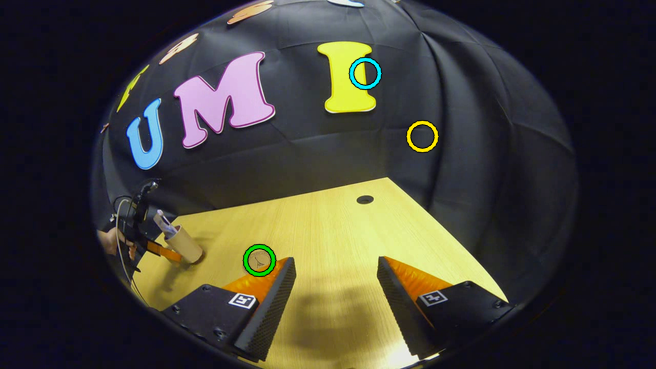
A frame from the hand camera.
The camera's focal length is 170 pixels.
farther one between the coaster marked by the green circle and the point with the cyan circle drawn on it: The point with the cyan circle drawn on it
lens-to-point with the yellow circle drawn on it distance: 510 mm
